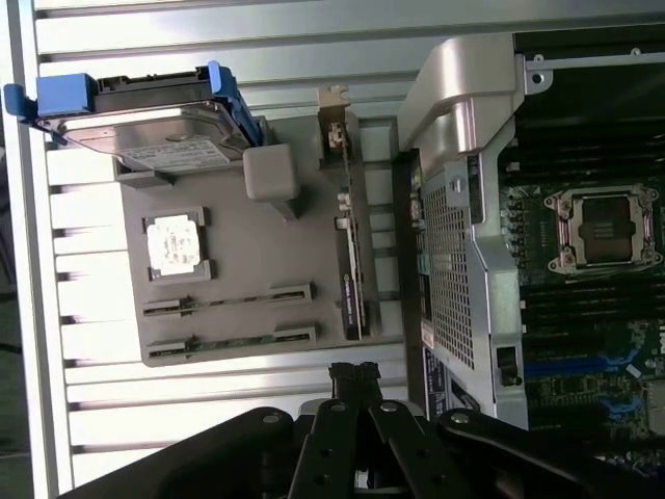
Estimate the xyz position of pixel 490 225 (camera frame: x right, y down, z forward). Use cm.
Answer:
(8.6, -1.6, 22.1)

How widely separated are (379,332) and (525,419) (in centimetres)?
17.7

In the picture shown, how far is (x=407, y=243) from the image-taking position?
35.9 centimetres

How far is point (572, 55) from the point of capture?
0.674 ft

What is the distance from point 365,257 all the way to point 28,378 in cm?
32.7

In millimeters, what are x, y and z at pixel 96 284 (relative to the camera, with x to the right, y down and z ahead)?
(-216, 27, 372)

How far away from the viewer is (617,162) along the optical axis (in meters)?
0.353

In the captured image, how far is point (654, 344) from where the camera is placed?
35.8 centimetres

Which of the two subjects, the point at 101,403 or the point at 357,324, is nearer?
the point at 357,324

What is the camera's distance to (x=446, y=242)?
269 mm

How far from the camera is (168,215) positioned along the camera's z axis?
1.155 feet

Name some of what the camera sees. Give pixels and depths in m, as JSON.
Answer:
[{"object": "empty processor socket", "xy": [608, 224], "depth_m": 0.353}, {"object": "narrow card", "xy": [354, 259], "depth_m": 0.292}]

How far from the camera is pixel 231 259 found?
362mm

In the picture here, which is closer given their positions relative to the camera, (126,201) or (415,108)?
(415,108)

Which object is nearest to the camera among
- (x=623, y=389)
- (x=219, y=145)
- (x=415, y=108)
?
(x=415, y=108)

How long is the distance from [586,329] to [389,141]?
0.239m

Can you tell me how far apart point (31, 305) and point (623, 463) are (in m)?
0.551

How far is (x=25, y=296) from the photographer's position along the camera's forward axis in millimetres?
369
